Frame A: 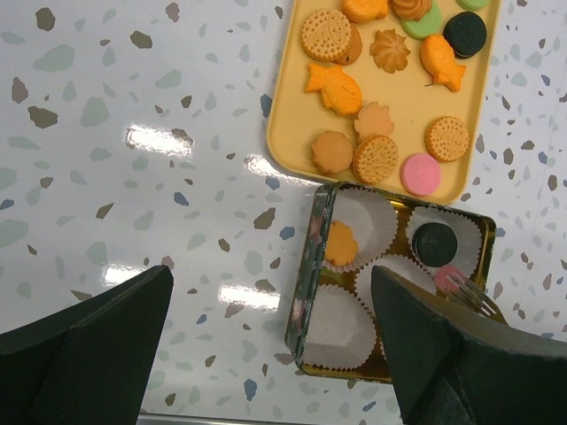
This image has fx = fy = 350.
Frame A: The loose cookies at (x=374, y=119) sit thirty-four centimetres from the camera.
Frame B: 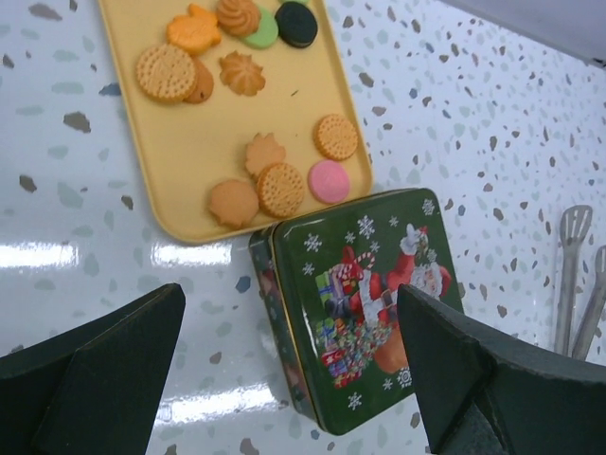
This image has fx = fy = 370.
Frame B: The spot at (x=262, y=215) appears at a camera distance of thirty-three centimetres.
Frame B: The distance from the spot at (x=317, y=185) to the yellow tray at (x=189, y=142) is twelve centimetres.
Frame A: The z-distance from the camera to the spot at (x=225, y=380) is thirty-three centimetres.
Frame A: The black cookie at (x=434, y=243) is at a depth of thirty-five centimetres.
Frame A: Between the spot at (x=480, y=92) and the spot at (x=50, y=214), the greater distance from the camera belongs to the spot at (x=480, y=92).
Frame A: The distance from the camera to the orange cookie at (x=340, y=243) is thirty-three centimetres.
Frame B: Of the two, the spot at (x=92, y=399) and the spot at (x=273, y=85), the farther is the spot at (x=273, y=85).
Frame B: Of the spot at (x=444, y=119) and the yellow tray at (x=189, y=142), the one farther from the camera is the spot at (x=444, y=119).
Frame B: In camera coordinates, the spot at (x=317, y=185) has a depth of thirty-six centimetres.
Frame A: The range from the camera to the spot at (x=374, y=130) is thirty-four centimetres.
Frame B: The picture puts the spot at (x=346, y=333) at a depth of twenty-eight centimetres.
